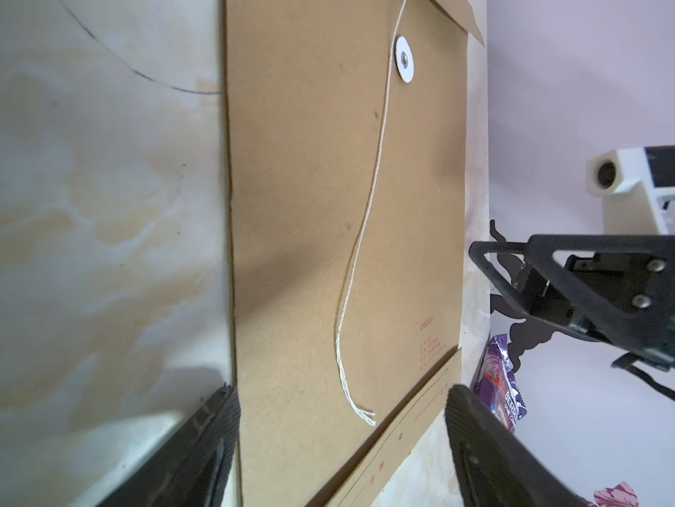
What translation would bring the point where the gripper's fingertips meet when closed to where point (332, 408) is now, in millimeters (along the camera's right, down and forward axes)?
(-3, 20, 38)

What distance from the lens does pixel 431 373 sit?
0.766 ft

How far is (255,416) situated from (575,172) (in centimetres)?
46.9

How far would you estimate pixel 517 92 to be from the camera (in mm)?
388

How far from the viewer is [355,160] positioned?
0.14 meters

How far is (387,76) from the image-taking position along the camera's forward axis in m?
0.15

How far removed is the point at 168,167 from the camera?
0.07 meters

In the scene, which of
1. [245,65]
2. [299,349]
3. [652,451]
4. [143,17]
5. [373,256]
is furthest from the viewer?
[652,451]

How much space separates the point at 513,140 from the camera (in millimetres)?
407

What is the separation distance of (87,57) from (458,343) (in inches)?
12.31

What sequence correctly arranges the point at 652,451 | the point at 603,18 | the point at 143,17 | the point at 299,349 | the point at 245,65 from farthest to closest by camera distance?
the point at 652,451
the point at 603,18
the point at 299,349
the point at 245,65
the point at 143,17

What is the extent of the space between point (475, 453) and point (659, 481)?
60.5 cm

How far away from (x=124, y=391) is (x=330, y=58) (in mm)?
129

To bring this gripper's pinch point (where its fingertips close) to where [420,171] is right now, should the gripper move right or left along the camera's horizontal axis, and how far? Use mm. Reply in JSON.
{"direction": "right", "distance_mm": 56}

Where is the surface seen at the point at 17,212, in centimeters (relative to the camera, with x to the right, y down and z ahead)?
(-6.3, -0.8, 5.6)

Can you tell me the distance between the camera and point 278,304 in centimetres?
10.5

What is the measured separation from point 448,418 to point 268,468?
0.07m

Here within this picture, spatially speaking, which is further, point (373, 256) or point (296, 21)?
point (373, 256)

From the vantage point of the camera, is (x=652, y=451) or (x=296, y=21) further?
(x=652, y=451)

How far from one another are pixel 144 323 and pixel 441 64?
0.24m

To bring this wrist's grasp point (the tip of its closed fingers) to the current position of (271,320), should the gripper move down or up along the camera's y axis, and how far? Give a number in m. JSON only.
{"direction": "up", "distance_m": 0.025}

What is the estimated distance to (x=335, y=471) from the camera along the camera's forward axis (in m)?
0.14

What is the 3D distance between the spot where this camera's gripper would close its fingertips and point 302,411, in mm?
30

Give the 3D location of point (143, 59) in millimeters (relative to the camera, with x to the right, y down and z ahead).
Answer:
(-48, -45, 68)

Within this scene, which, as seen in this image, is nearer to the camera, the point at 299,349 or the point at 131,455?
the point at 131,455

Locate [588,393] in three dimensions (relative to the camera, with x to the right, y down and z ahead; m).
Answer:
(0.388, 0.202, 0.443)

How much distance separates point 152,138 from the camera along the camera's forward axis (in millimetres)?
71
